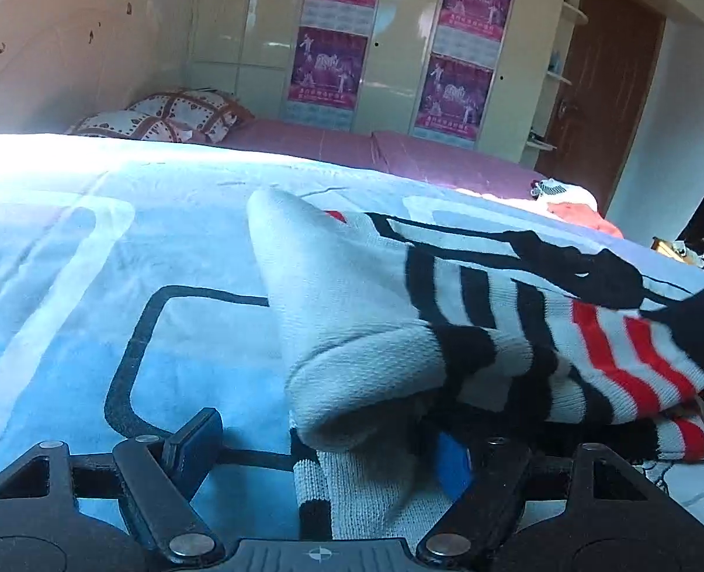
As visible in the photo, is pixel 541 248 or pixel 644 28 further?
pixel 644 28

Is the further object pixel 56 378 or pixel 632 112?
pixel 632 112

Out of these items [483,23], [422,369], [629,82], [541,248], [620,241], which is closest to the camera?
[422,369]

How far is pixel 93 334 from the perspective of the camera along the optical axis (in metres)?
0.168

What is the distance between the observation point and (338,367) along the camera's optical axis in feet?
0.395

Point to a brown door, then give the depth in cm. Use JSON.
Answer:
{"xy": [606, 86], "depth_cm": 280.3}

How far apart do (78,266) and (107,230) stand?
0.148 feet

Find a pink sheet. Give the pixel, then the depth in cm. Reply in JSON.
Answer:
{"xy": [378, 150], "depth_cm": 169.8}

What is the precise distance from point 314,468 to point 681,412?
0.213 m

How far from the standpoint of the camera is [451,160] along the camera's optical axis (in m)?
1.717

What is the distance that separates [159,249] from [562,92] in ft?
11.332

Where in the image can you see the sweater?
(437, 331)

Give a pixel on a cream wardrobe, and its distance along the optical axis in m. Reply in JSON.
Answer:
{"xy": [408, 45], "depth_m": 2.257}

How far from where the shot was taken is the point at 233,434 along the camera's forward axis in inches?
5.74

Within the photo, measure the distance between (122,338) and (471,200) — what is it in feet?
1.233

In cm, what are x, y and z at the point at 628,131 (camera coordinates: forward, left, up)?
(299.7, -234.5, 133.6)

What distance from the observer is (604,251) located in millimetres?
385

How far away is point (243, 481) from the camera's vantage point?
5.09 inches

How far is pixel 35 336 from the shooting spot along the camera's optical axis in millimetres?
157

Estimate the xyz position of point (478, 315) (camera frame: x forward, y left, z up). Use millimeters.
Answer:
(225, -67, -15)

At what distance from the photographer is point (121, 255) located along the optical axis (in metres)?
0.224
